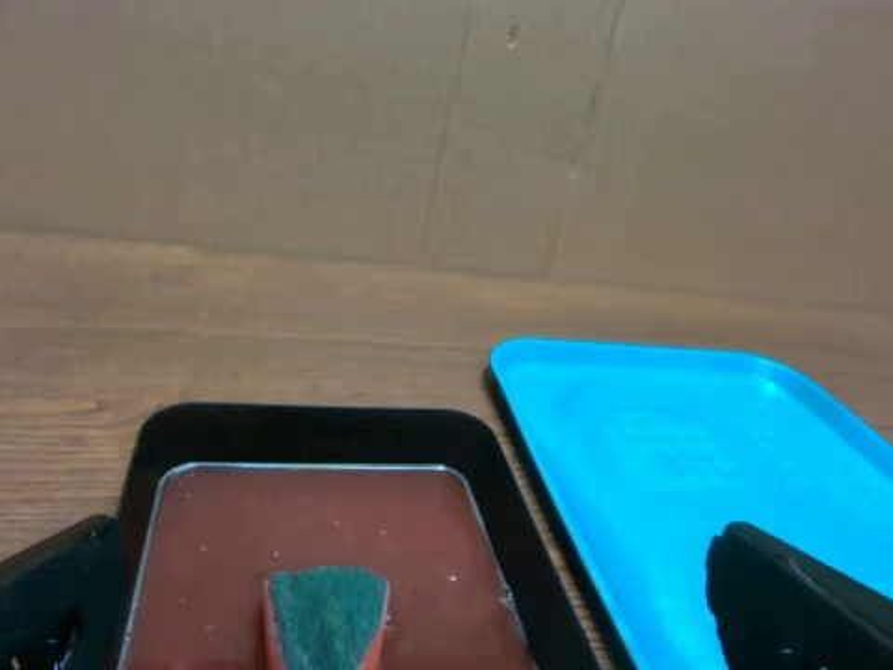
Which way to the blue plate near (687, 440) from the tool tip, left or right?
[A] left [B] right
B
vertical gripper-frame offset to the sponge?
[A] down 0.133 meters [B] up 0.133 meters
A
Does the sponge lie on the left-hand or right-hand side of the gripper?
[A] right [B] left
B
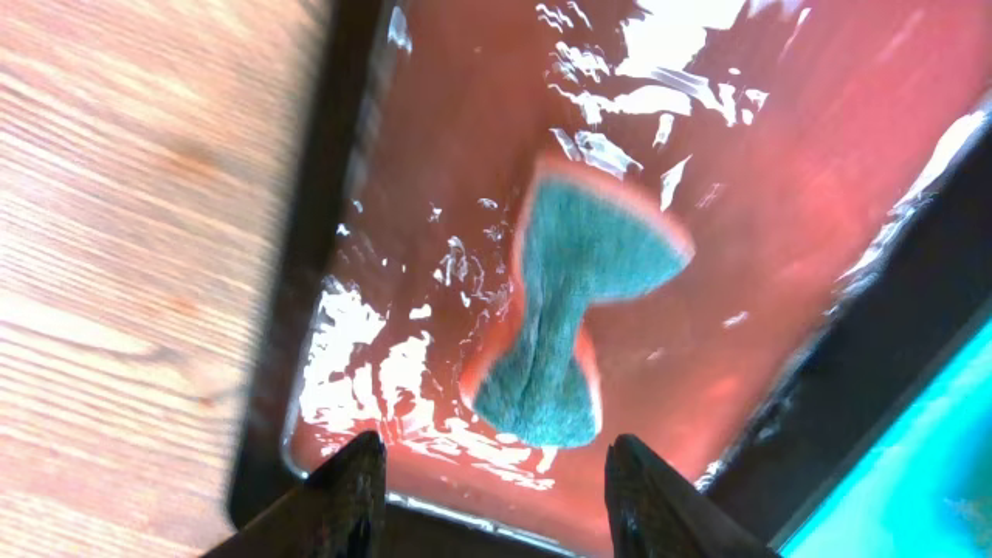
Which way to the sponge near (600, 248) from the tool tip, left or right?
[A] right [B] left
A
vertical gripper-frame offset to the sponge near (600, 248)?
up 0.017 meters
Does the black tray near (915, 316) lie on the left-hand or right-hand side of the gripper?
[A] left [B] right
B
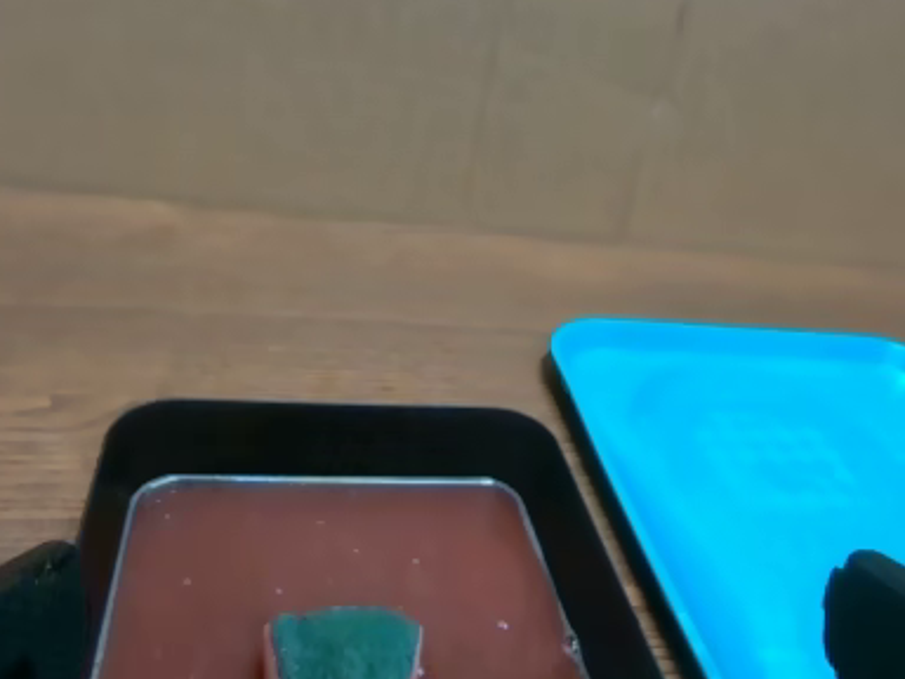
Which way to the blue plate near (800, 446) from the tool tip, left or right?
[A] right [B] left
A
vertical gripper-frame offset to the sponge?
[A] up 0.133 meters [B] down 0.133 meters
B
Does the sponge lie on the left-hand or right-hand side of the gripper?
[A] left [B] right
A
